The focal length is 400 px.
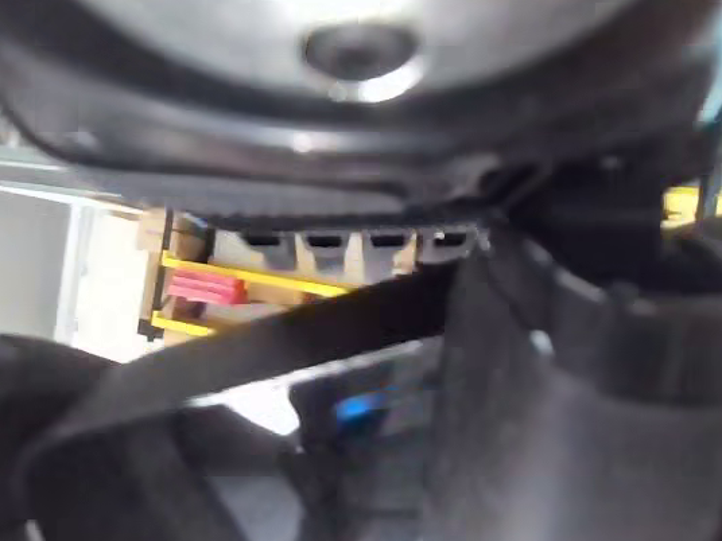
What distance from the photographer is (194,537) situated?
0.387ft

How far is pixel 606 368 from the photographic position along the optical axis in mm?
44

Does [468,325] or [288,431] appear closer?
[468,325]

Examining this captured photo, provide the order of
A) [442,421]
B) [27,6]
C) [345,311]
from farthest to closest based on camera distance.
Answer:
1. [345,311]
2. [442,421]
3. [27,6]

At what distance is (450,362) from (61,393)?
0.11m

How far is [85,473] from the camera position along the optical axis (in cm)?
11.5

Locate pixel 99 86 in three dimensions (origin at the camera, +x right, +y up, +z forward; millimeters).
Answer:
(-29, 20, 47)

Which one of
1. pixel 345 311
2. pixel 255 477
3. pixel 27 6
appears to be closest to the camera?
pixel 27 6

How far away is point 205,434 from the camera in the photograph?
130 mm

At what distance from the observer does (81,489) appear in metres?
0.12

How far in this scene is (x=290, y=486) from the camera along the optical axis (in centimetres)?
12.3

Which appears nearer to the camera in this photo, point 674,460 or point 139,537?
point 674,460

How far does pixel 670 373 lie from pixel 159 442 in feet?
0.44

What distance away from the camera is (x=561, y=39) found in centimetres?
4.6

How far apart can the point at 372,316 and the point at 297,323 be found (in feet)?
0.07

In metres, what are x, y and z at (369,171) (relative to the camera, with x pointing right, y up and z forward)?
(0.001, 0.012, 0.052)

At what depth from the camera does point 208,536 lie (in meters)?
0.12

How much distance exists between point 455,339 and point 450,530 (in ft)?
0.10

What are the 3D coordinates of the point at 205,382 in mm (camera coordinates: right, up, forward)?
(-38, -28, 97)

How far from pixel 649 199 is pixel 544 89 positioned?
2.0cm

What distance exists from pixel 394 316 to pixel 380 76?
0.184 feet

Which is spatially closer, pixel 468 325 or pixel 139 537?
pixel 468 325

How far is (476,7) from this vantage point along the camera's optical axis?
0.04 m
